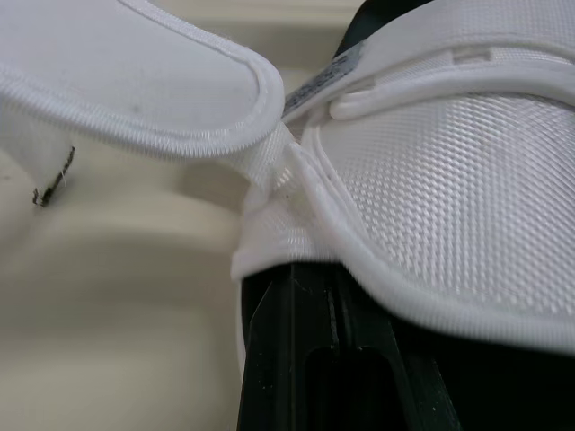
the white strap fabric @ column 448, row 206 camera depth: 0.063 m
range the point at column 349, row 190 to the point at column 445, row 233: 0.019 m
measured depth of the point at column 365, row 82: 0.084 m
